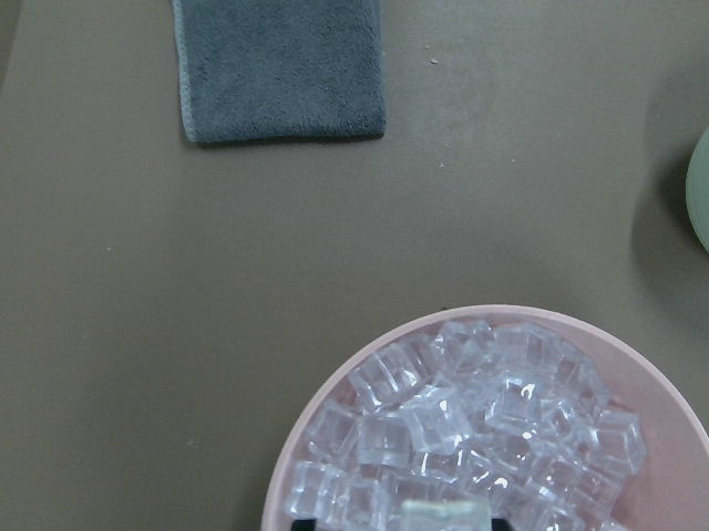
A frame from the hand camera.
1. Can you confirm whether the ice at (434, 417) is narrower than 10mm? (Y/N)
N
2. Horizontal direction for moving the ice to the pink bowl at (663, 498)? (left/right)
Right
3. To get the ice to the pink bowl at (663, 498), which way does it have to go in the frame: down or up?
Down
